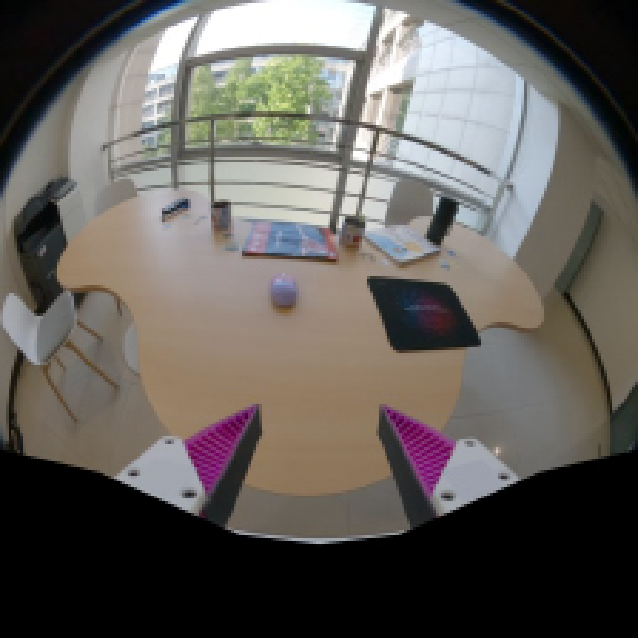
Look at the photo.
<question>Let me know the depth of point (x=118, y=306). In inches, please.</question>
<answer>54.3 inches.</answer>
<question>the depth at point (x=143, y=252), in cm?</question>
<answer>63.2 centimetres.</answer>
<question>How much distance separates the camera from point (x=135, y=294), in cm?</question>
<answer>50.9 centimetres.</answer>
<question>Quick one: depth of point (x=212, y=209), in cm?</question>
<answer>70.0 centimetres.</answer>
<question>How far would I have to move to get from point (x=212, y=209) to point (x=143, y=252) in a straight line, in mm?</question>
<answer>267 millimetres.</answer>
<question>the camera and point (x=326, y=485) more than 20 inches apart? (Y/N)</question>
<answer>N.</answer>
